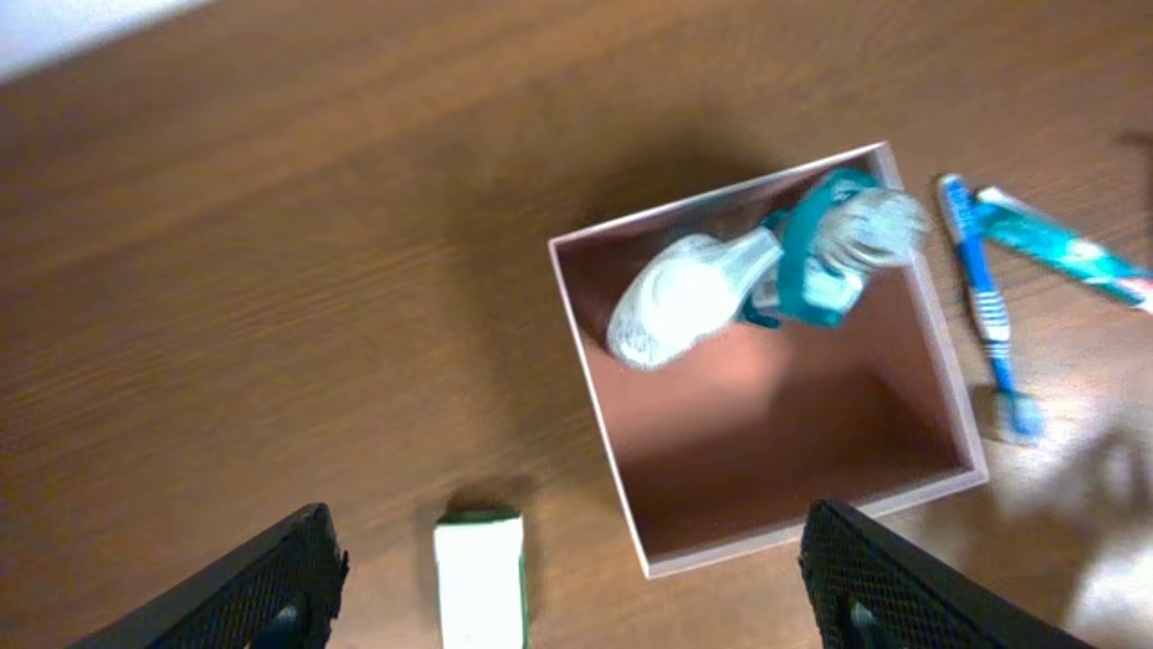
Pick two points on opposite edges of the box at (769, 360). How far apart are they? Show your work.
True span ≈ 22.0 cm
Opposite edges: (594, 411), (938, 311)
Span in the image = √((938 - 594)² + (411 - 311)²) = 358 px
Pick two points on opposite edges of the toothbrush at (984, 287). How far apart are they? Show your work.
True span ≈ 19.6 cm
Opposite edges: (954, 173), (1027, 444)
Span in the image = √((1027 - 954)² + (444 - 173)²) = 281 px
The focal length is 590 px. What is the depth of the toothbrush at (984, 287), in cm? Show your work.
Distance from the camera = focal length × true span / span in the image = 590 × 19.6 / 281 = 41.2 cm
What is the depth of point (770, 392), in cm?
40.8
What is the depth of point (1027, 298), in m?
0.404
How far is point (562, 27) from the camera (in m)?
0.419
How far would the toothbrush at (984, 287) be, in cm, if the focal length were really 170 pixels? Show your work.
Distance from the camera = focal length × true span / span in the image = 170 × 19.6 / 281 = 11.9 cm
